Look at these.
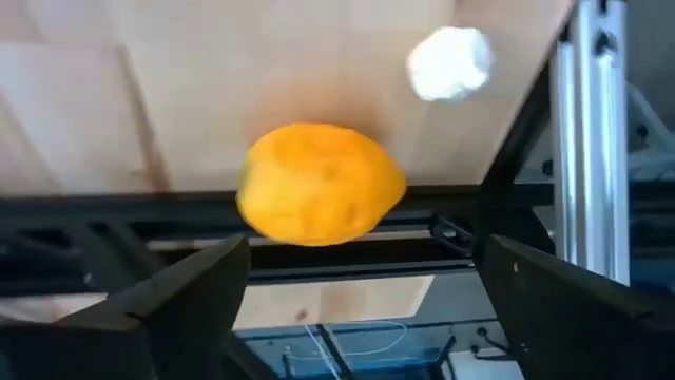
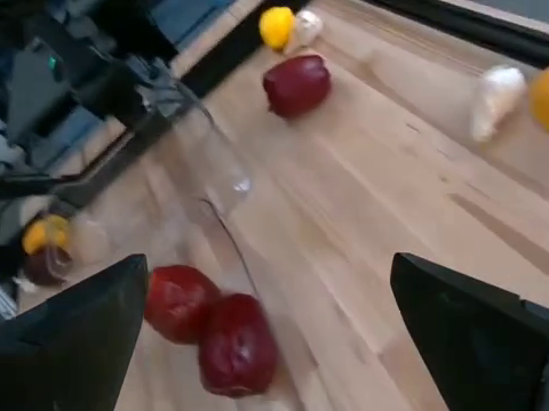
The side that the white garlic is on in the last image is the right.
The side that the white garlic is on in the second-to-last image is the right.
